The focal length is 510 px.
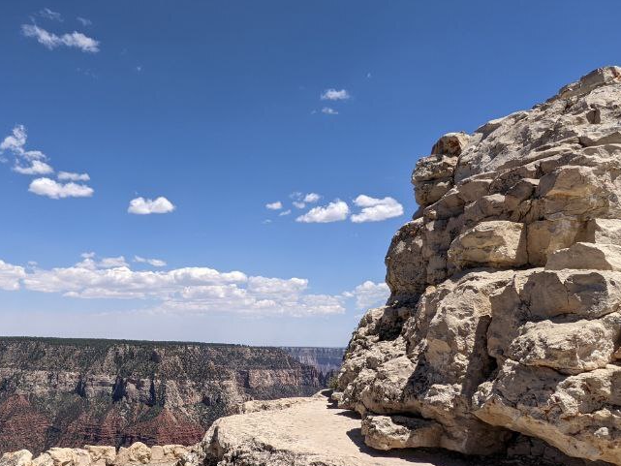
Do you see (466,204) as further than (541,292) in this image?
Yes

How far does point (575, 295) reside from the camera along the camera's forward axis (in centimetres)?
928

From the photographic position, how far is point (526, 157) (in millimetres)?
12987

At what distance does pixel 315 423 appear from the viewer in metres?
13.4

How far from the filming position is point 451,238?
14.3m

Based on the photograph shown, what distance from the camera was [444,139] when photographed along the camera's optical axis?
17.1 meters

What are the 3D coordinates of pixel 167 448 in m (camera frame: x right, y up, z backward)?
(-6.97, -10.38, -23.16)

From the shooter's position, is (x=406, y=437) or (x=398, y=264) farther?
(x=398, y=264)

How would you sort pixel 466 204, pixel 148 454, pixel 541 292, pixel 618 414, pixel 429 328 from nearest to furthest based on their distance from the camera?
pixel 618 414, pixel 541 292, pixel 429 328, pixel 466 204, pixel 148 454

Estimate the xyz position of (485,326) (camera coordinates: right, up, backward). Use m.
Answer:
(3.30, -1.92, -10.92)

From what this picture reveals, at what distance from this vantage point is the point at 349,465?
33.7 feet

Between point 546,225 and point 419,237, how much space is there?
183 inches

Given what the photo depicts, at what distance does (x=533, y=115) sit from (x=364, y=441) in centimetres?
957

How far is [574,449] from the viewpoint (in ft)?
27.8

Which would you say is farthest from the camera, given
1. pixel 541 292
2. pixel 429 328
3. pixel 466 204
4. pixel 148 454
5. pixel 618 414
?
pixel 148 454

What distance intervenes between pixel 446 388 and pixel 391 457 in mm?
1821

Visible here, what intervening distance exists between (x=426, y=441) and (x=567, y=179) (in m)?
5.84

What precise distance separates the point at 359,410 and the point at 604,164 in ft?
26.0

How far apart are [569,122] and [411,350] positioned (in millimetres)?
6418

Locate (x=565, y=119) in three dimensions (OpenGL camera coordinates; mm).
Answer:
(5740, 2578, -13660)

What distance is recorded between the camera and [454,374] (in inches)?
424

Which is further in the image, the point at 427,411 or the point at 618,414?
the point at 427,411

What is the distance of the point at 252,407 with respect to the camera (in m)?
21.0
